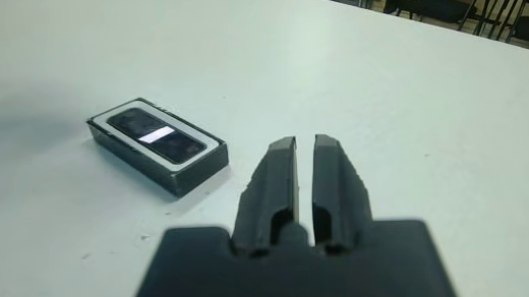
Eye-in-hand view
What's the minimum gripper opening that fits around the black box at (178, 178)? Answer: 2.0 in
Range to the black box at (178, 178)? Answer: 7.9 in
